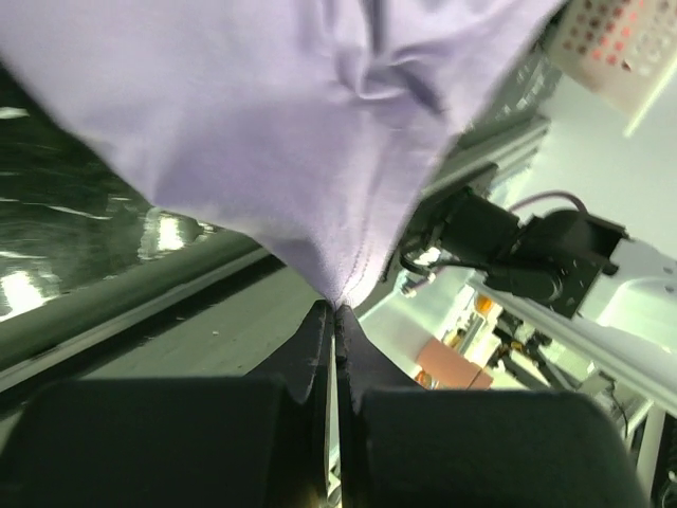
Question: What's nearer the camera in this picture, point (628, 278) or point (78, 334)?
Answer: Point (78, 334)

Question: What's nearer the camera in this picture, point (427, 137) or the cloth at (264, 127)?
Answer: The cloth at (264, 127)

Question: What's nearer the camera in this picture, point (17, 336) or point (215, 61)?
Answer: Point (215, 61)

